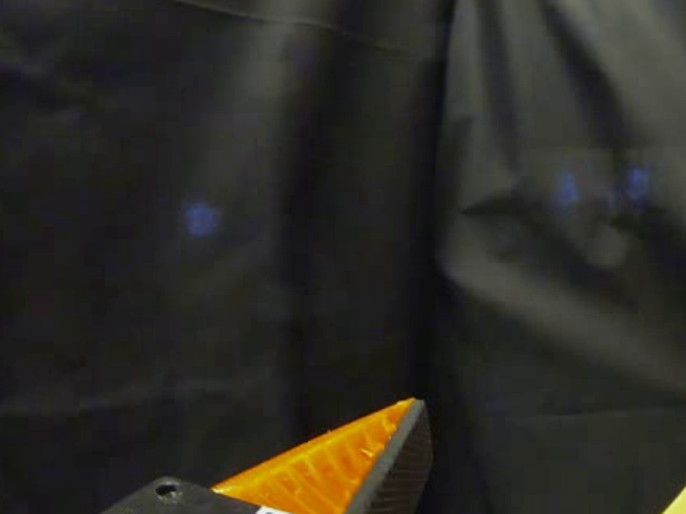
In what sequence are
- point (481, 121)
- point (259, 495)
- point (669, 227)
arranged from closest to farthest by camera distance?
1. point (259, 495)
2. point (669, 227)
3. point (481, 121)

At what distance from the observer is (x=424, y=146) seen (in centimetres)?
63.1

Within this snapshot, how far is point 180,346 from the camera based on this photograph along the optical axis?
0.419 m

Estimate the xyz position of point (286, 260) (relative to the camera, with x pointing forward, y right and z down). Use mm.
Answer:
(477, -53, 5)

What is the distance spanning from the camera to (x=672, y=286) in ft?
1.764

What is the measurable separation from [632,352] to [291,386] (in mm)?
436

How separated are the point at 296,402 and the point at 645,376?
44.9 centimetres

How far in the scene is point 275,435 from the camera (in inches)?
18.42

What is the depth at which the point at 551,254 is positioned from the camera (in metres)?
0.626

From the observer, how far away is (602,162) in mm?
565

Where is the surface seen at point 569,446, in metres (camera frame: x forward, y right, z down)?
(0.645, 0.294, 0.326)

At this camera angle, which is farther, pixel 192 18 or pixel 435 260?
pixel 435 260

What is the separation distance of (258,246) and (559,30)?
493 mm

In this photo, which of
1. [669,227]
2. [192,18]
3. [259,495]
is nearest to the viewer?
[259,495]

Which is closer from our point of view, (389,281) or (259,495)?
(259,495)

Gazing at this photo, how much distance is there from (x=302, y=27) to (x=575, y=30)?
360 mm

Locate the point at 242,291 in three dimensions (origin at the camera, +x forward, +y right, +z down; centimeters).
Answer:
(44.9, -9.2, 3.5)

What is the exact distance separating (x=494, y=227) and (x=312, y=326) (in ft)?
1.011

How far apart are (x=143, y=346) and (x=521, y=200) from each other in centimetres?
50.3

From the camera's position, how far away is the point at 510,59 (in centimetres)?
61.1

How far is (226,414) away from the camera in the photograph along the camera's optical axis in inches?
17.31

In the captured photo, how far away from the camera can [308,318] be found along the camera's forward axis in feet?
1.642

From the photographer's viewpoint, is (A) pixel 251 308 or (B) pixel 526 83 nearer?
(A) pixel 251 308
